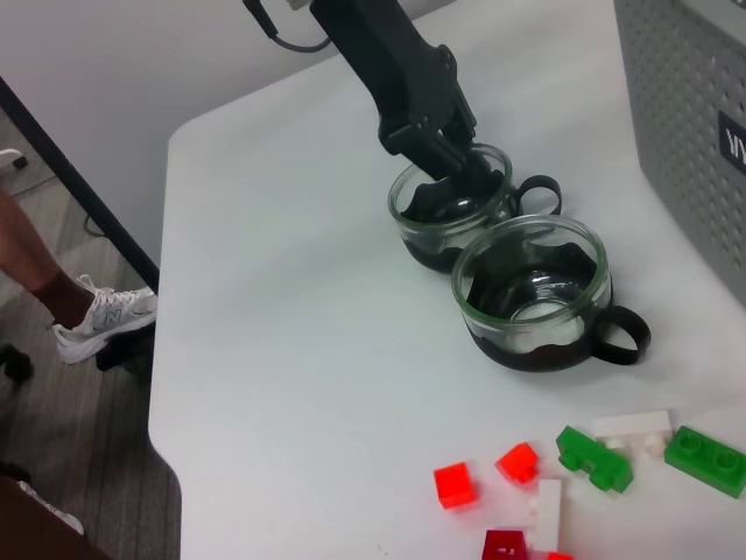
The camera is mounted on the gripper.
How wide is the red block at (x=455, y=484), for grasping purposes? Report lengths in inches.
Answer:
0.6
Find the distance between the white block at (x=646, y=431) and the camera. Report lengths in inches.
Answer:
12.0
Distance of the green block at (x=697, y=455) from the lens? Report lengths in inches.
Answer:
11.5
